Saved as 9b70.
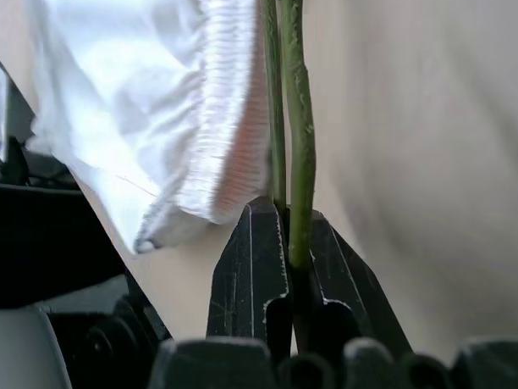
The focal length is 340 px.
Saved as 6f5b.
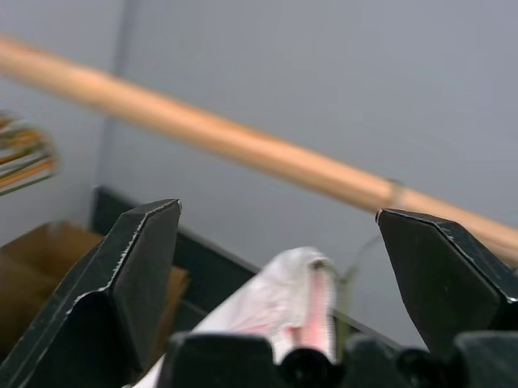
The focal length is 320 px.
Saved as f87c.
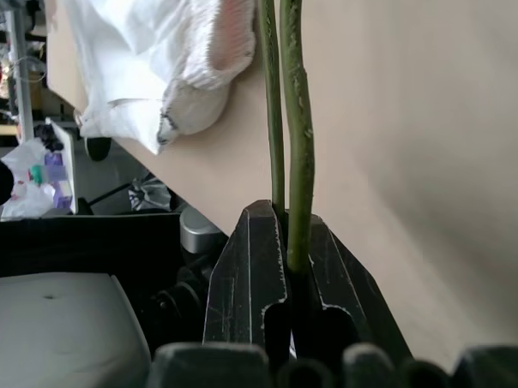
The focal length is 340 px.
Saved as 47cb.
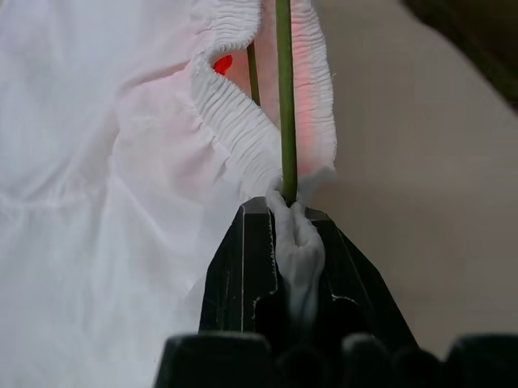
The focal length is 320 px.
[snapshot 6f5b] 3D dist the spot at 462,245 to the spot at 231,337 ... 5.4 cm.
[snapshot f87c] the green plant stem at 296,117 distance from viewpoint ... 5.9 cm.
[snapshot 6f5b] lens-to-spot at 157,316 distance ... 8.1 cm.
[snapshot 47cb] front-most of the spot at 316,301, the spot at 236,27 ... The spot at 316,301.
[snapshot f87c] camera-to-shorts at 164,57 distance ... 18.9 cm.
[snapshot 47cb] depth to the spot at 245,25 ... 11.9 cm.
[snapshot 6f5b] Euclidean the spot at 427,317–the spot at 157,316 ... 6.7 cm.
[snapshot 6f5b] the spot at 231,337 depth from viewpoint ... 5.1 cm.
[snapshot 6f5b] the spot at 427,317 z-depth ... 7.9 cm.
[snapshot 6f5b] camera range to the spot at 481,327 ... 6.2 cm.
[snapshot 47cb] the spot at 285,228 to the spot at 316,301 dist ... 1.6 cm.
